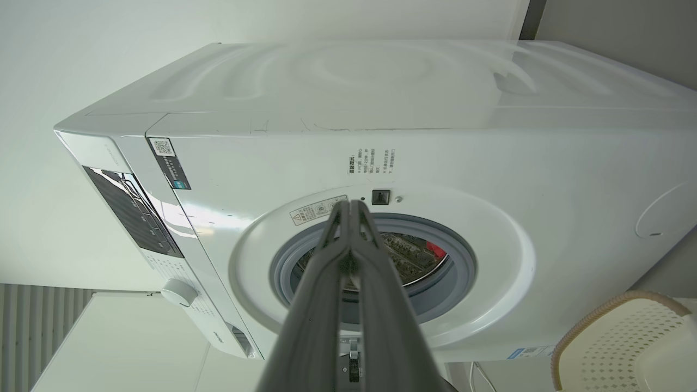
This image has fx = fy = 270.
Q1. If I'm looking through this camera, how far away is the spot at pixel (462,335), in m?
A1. 0.546 meters or so.

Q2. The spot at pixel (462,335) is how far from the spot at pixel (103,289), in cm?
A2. Best guess: 177.9 centimeters.

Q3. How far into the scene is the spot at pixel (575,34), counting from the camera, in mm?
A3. About 596 millimeters.

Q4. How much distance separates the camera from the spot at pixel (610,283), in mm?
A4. Estimated at 432 millimeters.

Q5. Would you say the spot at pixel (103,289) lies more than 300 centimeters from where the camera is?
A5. No.

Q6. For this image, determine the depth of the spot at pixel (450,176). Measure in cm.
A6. Close to 29.1 centimeters.

